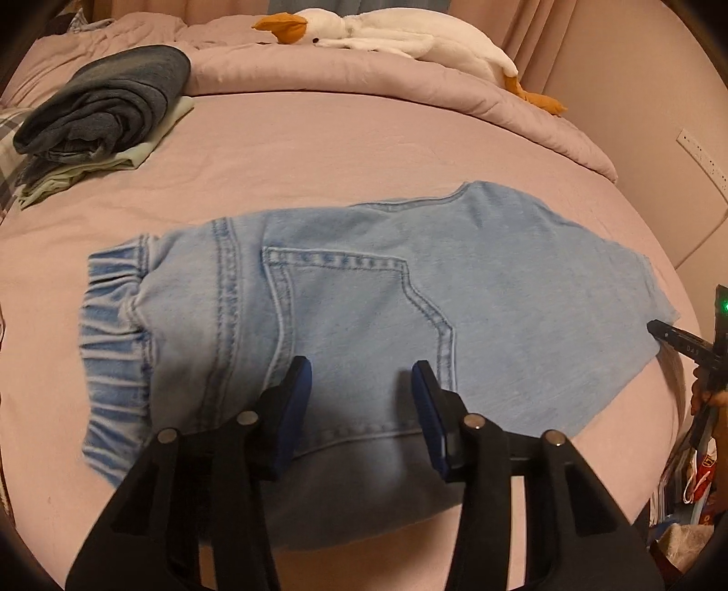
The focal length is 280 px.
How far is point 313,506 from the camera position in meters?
0.088

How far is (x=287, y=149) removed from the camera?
23.5cm

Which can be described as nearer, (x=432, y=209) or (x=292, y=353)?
(x=292, y=353)

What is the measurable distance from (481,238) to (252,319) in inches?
6.67

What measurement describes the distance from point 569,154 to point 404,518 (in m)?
0.829

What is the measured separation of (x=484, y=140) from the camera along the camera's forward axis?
38.2cm

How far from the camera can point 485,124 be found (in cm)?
44.8

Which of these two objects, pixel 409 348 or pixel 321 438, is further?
pixel 409 348

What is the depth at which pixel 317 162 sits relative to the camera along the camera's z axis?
229 mm

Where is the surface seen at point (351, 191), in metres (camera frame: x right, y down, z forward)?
(-0.011, -0.084, 0.212)

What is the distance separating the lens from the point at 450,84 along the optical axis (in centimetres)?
39.6

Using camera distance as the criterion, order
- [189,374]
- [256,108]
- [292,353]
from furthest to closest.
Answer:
1. [256,108]
2. [292,353]
3. [189,374]

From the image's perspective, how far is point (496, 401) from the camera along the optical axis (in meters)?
0.134

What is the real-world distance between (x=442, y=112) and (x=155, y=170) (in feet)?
1.509

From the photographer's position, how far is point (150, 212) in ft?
0.520

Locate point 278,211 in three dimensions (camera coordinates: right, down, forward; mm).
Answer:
(-52, -51, 156)

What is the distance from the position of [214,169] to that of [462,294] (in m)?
0.222

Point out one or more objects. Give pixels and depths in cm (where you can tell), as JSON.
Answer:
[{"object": "rolled pink duvet", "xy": [409, 86], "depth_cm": 38.1}, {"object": "white plush goose", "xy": [387, 36]}]
